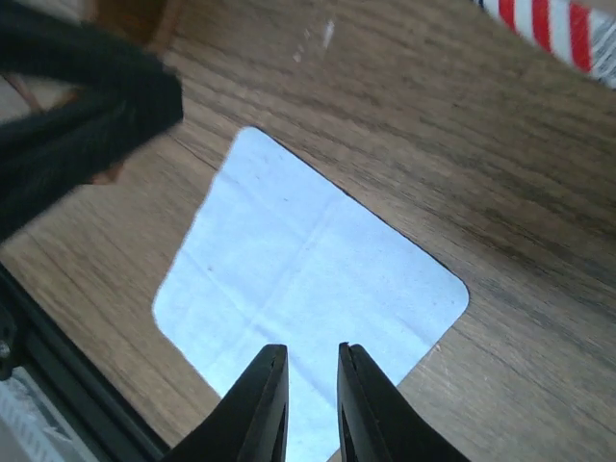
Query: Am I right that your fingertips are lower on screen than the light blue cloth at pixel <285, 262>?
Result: yes
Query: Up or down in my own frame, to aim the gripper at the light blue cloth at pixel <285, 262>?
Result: down
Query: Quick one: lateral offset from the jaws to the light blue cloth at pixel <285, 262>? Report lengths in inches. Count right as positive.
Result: -0.5
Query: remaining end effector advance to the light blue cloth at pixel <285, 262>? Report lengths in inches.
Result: 3.6
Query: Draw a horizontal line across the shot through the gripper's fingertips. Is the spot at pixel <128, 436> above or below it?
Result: below
